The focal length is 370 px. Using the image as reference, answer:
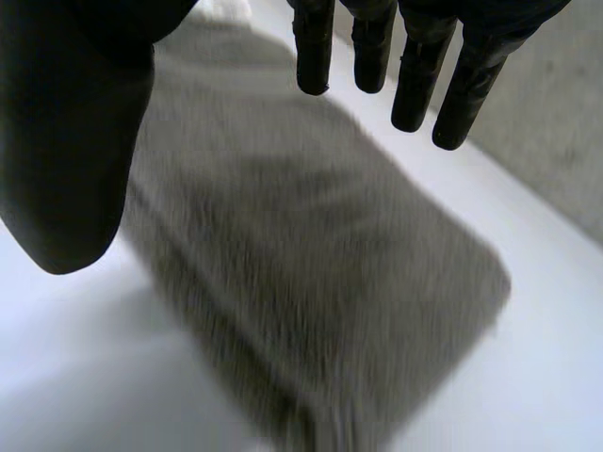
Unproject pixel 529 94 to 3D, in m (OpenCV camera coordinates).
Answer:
(0.362, -0.201, 0.575)

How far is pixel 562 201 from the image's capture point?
1.884 ft

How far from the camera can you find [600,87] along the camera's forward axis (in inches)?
20.49

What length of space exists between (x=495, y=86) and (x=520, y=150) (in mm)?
113

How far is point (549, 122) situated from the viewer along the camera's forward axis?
56.6 cm

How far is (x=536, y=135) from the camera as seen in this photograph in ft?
1.901

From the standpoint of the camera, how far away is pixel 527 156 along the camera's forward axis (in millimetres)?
594

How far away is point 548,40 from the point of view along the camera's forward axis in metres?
0.547

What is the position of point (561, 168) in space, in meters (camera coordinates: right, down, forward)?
(0.406, -0.085, 0.568)

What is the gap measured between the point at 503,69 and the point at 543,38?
63 millimetres

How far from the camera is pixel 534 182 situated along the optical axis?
1.945 feet

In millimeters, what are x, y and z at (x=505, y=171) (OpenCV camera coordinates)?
(342, -84, 609)

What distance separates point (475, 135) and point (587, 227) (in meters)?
0.222

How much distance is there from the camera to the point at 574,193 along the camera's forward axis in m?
0.563

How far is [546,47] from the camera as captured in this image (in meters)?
0.550
